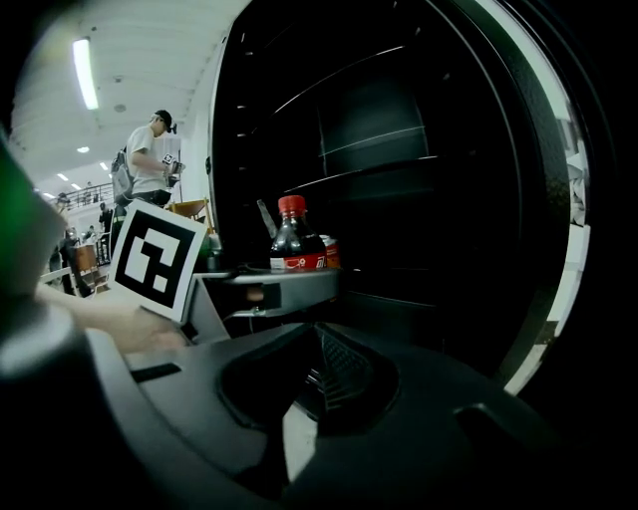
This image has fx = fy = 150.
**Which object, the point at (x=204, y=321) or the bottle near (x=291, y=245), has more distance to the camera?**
the bottle near (x=291, y=245)

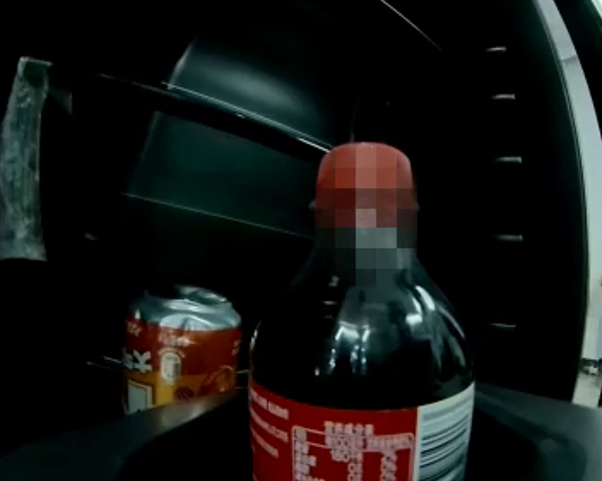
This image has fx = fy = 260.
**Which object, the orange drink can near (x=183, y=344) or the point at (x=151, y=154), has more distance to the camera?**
the point at (x=151, y=154)

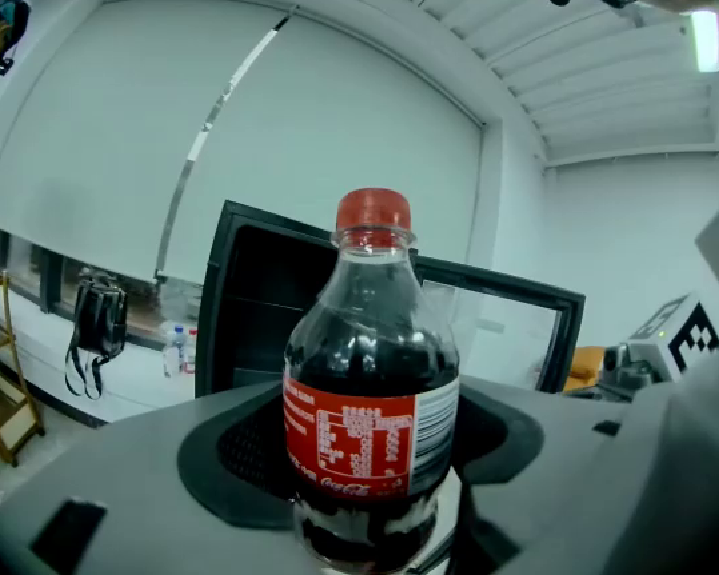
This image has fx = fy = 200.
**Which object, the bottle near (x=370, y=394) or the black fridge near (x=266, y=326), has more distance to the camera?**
the black fridge

